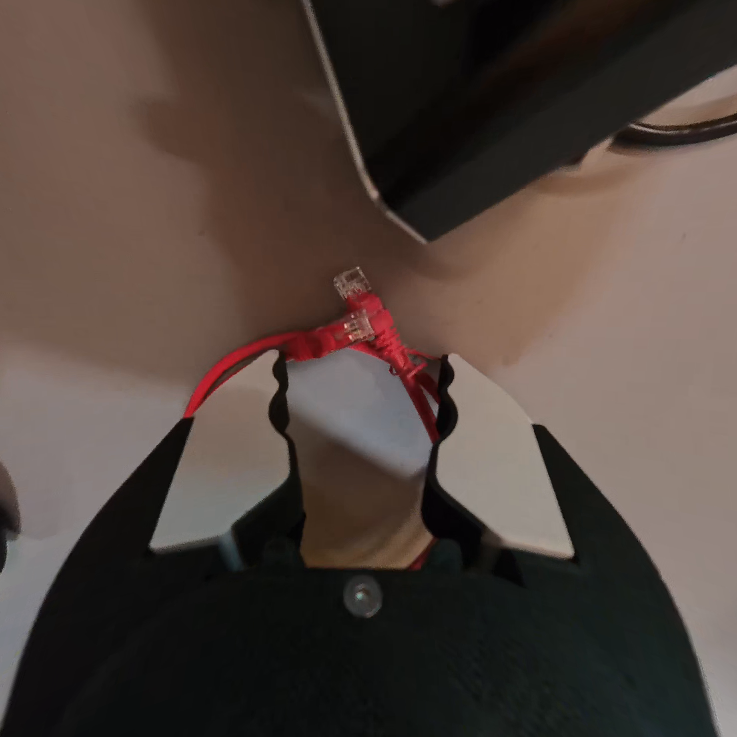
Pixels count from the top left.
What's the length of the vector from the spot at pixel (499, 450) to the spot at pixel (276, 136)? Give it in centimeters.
approx. 14.0 centimeters
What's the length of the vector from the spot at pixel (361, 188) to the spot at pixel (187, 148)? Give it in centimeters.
approx. 7.3 centimeters
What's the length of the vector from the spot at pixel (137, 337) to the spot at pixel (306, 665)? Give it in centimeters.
approx. 17.2 centimeters
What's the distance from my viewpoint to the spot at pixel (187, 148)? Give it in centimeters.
approx. 13.3 centimeters
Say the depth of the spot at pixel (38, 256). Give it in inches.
approx. 6.0 inches
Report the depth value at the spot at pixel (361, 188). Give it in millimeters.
approx. 131 millimeters
